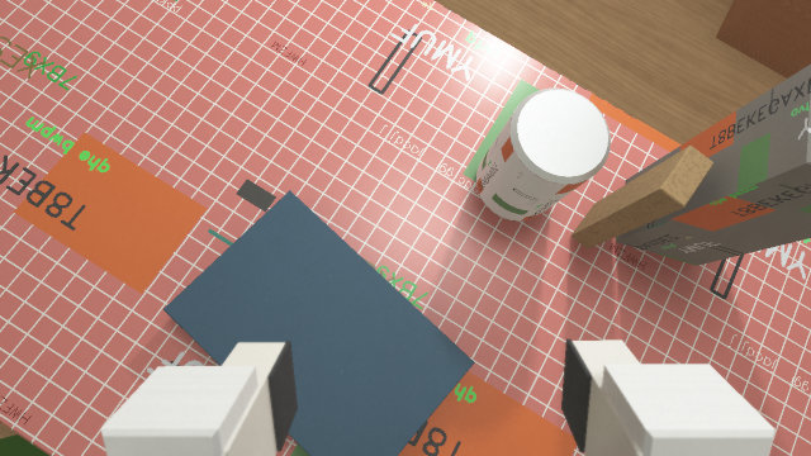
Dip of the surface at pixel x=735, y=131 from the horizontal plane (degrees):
90
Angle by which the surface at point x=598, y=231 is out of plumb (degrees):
0
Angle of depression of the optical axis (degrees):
75
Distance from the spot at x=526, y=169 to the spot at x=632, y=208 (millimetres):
82
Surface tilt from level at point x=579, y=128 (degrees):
0
